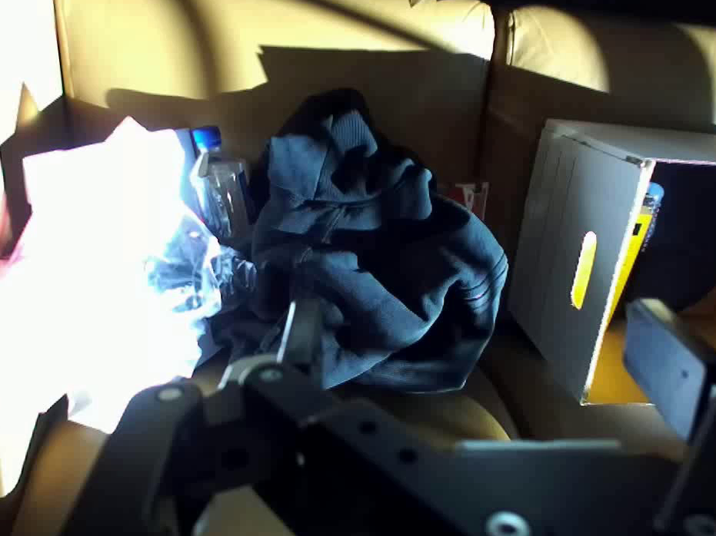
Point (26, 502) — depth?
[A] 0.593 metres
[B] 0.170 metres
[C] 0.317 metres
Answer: [A]
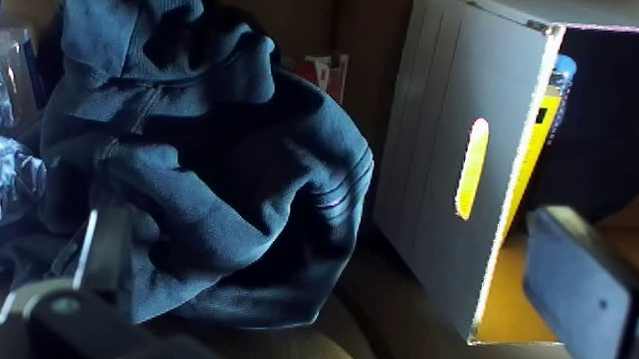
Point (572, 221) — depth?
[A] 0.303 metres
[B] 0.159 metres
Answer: [B]
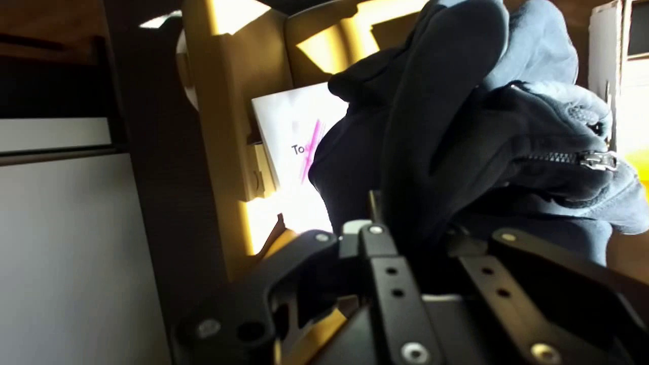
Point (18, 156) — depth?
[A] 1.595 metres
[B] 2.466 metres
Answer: [A]
